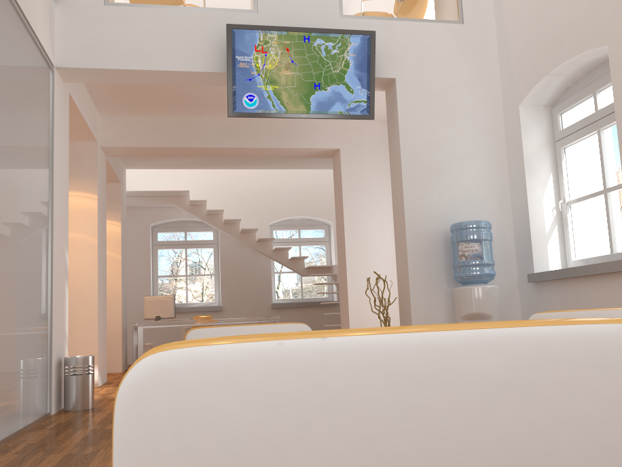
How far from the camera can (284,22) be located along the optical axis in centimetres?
582

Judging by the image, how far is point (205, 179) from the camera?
39.1 feet

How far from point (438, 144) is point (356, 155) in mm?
2525

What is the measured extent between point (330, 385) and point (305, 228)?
457 inches

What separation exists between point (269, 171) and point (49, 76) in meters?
7.07

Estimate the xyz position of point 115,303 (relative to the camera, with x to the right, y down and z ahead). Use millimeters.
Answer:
(-3052, 1095, 9451)

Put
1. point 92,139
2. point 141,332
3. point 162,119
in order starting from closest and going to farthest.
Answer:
point 92,139, point 162,119, point 141,332

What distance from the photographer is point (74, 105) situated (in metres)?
6.30

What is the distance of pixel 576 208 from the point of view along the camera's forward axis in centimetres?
575

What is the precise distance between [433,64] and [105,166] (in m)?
4.60

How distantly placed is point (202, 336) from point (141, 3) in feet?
10.8

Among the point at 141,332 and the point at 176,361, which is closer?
the point at 176,361

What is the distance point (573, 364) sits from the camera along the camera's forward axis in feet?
3.02

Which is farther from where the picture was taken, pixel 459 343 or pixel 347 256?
pixel 347 256

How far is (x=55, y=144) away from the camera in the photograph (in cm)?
532

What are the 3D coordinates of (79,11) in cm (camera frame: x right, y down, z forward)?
(-209, -199, 548)

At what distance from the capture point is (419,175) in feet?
19.2

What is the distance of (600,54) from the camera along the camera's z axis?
4890 millimetres

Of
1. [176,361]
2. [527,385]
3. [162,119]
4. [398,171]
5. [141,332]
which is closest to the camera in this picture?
[176,361]

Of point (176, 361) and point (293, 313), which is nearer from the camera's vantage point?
point (176, 361)

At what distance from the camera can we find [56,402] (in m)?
5.12

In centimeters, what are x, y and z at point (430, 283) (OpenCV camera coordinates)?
(114, 48, 570)

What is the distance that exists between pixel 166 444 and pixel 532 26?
566cm
